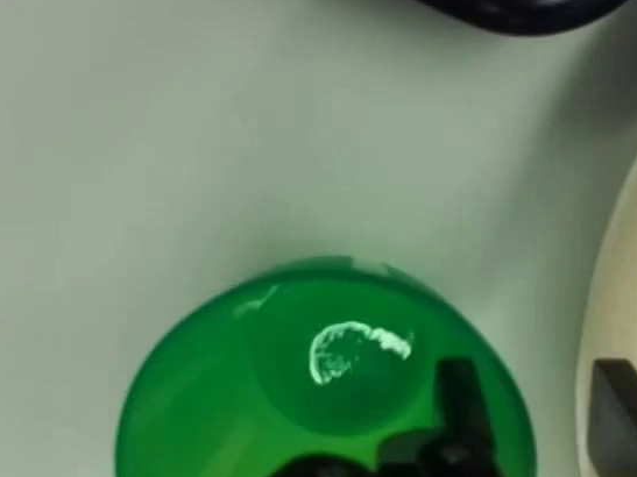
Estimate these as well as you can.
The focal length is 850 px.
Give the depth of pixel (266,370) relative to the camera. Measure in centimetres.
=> 19.4cm
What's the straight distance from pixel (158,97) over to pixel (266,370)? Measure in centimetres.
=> 8.3cm
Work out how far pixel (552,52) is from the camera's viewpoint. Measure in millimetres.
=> 219mm
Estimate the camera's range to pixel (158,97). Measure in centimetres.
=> 23.2cm
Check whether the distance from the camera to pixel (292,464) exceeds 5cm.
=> yes
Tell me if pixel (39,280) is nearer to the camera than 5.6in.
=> no
